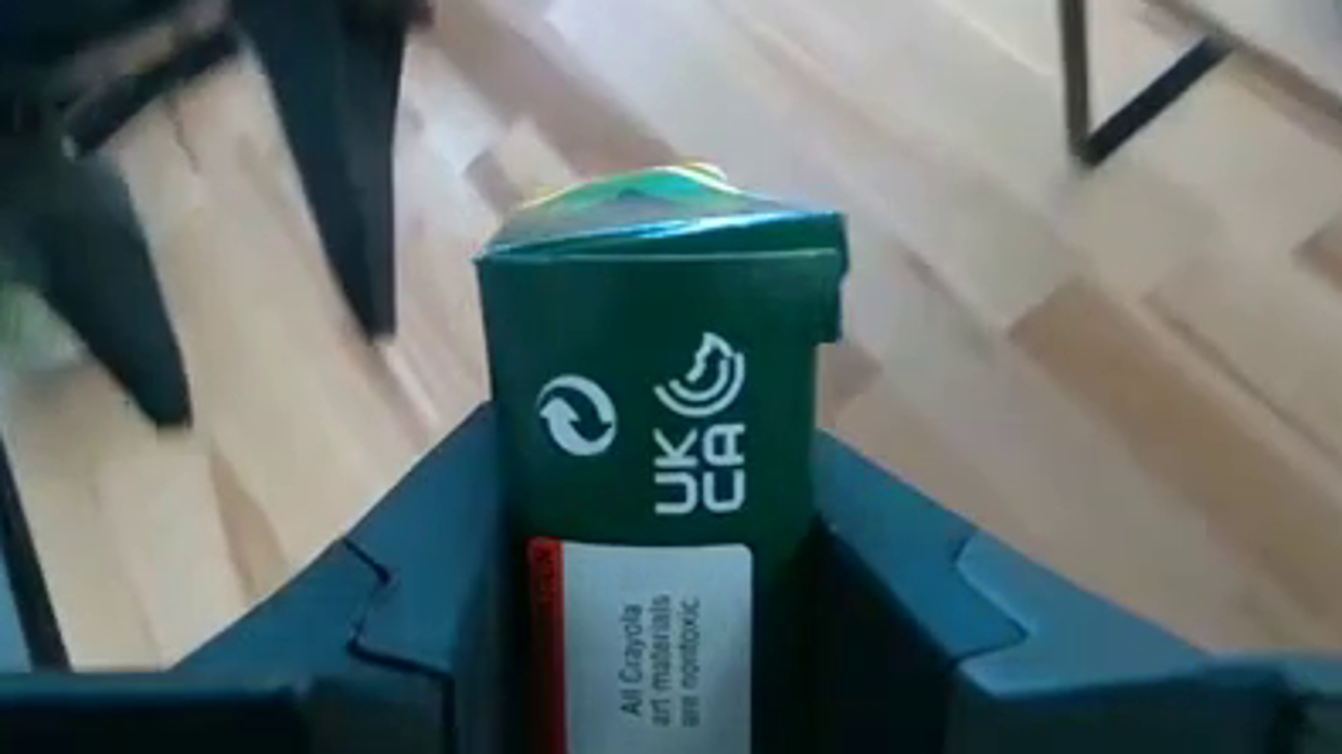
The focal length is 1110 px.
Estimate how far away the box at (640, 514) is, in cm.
7.9
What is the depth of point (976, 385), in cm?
43.2
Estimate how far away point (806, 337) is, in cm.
7.8
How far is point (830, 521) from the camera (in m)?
0.079
